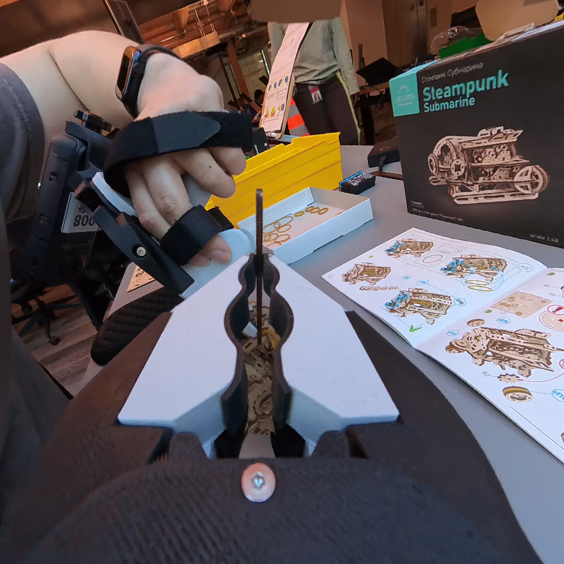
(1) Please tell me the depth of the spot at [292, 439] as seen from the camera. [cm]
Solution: 20.5 centimeters
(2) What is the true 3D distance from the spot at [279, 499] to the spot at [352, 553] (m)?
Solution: 0.012 meters
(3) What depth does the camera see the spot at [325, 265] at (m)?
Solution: 0.390 meters
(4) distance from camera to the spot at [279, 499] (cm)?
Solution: 4.8 centimeters
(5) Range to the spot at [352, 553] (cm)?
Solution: 4.4 centimeters
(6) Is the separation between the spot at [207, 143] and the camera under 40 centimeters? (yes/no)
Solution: yes
